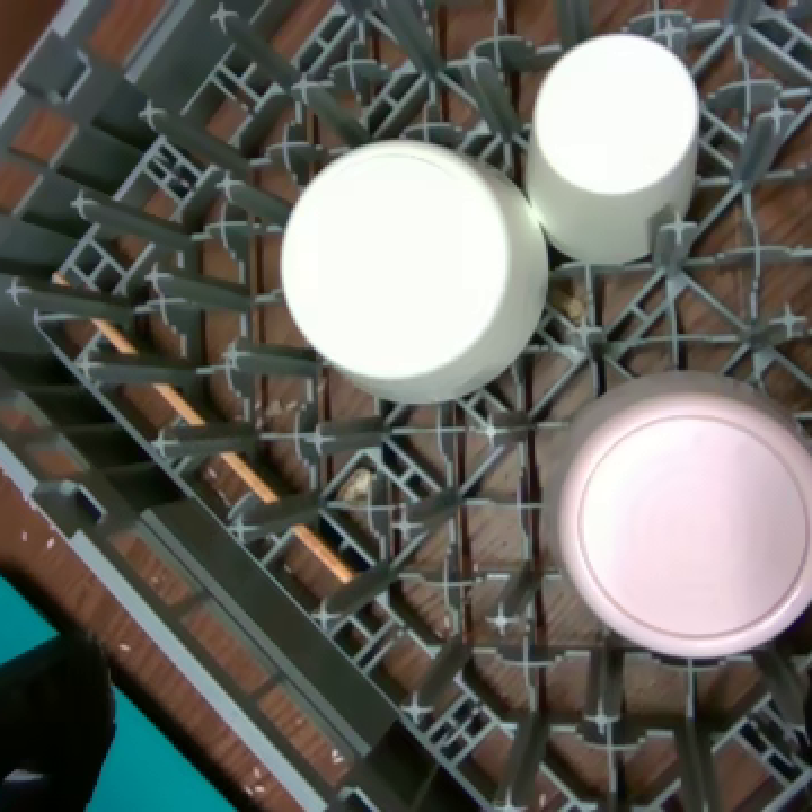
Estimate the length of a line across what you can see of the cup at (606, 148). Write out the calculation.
Physical span: about 5.9 cm
Endpoints: (529, 142), (695, 157)
Span in pixels = sqrt((695 - 529)^2 + (157 - 142)^2) = 167 px
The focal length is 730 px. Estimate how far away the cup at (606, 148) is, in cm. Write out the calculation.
Distance from the camera = focal length * physical span / span in pixels = 730 * 5.9 / 167 = 25.8 cm
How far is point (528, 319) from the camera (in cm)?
32.0
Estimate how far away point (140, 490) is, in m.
0.378
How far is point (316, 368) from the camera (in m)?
0.385
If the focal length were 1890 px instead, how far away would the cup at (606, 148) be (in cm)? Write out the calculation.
Distance from the camera = focal length * physical span / span in pixels = 1890 * 5.9 / 167 = 66.8 cm
